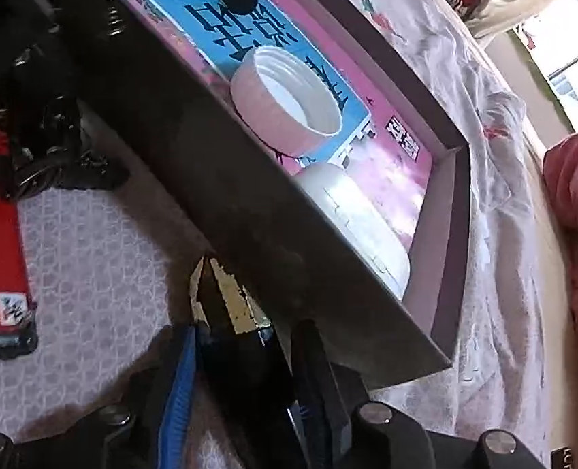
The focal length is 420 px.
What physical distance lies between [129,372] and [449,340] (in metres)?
0.104

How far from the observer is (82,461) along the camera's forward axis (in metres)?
0.060

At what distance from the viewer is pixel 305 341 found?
11.0 centimetres

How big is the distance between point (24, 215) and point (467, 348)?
0.738 ft

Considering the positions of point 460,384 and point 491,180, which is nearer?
point 460,384

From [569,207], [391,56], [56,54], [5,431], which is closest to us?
[5,431]

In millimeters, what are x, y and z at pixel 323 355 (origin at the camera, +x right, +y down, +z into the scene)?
(9, 31, 103)

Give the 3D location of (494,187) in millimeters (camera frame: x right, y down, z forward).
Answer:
(245, -54, 451)

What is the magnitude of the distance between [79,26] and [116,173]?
0.165 ft

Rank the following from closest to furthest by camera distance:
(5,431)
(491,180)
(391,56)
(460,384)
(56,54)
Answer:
(5,431)
(56,54)
(460,384)
(391,56)
(491,180)

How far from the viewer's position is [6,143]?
9.4 cm

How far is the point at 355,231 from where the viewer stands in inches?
5.44

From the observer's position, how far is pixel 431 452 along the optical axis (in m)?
0.069

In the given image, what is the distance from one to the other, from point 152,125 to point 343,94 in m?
0.158

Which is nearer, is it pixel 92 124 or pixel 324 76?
pixel 92 124

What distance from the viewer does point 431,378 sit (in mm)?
167

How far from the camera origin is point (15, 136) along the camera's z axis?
0.320 feet

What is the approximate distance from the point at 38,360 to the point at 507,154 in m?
0.563

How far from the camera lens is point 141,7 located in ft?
0.499

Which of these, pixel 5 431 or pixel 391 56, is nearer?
pixel 5 431

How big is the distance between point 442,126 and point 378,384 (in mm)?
227

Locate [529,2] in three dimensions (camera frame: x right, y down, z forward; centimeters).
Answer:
(147.7, -135.7, 191.2)

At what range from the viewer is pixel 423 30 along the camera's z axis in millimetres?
572
